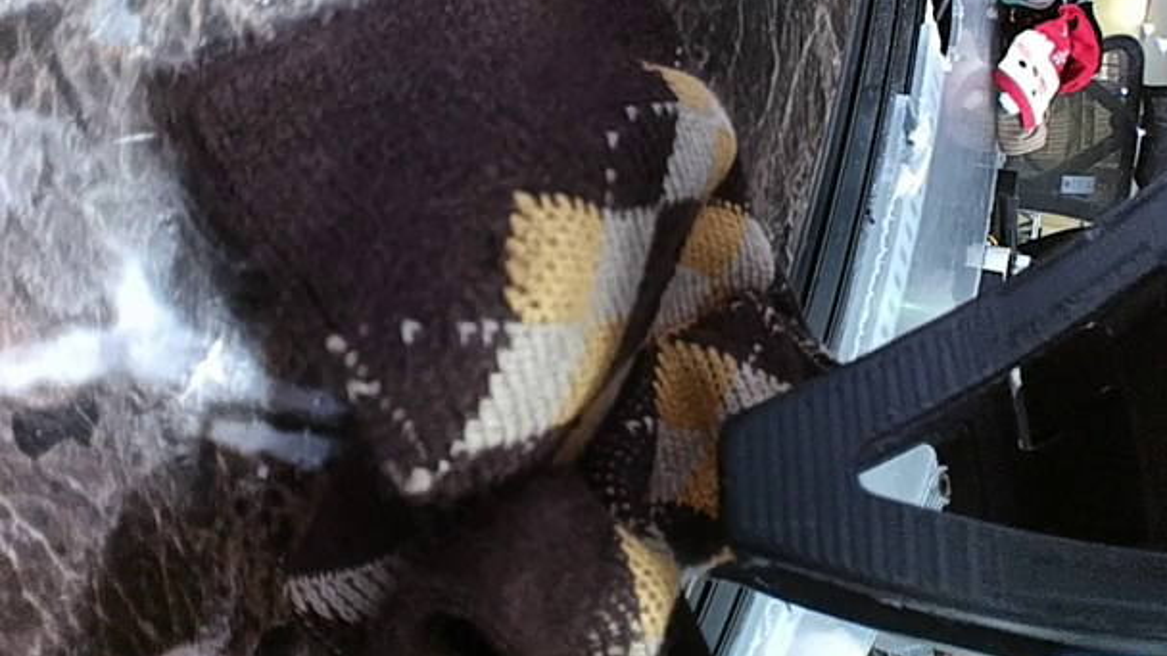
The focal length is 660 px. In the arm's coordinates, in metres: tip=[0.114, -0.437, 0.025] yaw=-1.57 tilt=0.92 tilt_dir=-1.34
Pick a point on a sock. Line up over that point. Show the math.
Sock: pixel (461, 227)
Where the gripper would land: (551, 564)
Gap right in the picture: about -0.025 m
Gap up in the picture: about 0.063 m
Picture right, in the arm's axes = (cos(yaw), sin(yaw)) = (cos(-1.57), sin(-1.57)) = (0.001, -1.000)
Picture up, in the arm's axes = (-sin(yaw), cos(yaw)) = (1.000, 0.001)
Move = gap right * picture right + gap up * picture up = -0.025 * (0.001, -1.000) + 0.063 * (1.000, 0.001) = (0.063, 0.025) m
New position = tip + move = (0.114, -0.437) + (0.063, 0.025) = (0.177, -0.412) m
Distance to move = sqrt(0.063^2 + 0.025^2) = 0.068 m
Already lined up (within 0.02 m)? 0.068 >= 0.02, so no
